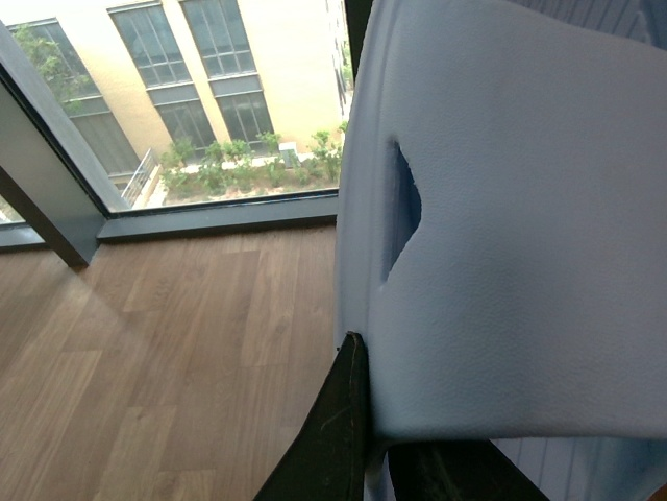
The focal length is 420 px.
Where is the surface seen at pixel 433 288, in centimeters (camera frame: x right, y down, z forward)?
(1.7, 0.5, 6.9)

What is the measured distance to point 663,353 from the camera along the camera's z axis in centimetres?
6.4

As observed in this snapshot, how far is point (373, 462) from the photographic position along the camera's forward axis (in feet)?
0.243

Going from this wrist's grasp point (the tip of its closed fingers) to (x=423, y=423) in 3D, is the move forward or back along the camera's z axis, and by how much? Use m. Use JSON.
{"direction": "back", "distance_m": 0.035}

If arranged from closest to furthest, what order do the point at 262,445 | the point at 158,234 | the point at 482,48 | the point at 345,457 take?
1. the point at 345,457
2. the point at 482,48
3. the point at 262,445
4. the point at 158,234

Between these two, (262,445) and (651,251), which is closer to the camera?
(651,251)

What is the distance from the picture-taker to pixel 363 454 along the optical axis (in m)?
0.064

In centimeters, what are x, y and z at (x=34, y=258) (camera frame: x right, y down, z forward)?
(-78.2, 0.4, 108.1)

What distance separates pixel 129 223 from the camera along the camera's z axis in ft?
3.584

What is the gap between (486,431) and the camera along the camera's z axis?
0.062 m

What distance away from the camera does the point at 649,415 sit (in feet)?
0.201

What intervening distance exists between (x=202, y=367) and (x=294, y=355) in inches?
6.86

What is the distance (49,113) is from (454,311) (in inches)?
44.47

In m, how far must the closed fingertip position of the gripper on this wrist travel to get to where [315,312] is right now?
0.709

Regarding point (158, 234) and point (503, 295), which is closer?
point (503, 295)

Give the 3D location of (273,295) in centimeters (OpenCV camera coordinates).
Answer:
(-12.1, 8.0, 85.3)

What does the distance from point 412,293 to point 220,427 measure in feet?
2.281

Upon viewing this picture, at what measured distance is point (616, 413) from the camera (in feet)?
0.201

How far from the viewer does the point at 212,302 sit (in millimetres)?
870

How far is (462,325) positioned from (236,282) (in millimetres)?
864

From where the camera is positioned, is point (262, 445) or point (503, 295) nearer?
point (503, 295)

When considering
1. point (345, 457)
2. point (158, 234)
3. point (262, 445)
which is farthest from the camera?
point (158, 234)

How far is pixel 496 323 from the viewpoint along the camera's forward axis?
0.214 feet

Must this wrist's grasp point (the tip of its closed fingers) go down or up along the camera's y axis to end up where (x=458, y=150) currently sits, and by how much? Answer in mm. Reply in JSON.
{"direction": "up", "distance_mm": 41}

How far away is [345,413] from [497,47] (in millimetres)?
75

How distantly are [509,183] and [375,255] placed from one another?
2.8 centimetres

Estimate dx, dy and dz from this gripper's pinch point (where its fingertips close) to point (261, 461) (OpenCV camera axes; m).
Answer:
(-0.118, 0.290, 0.527)
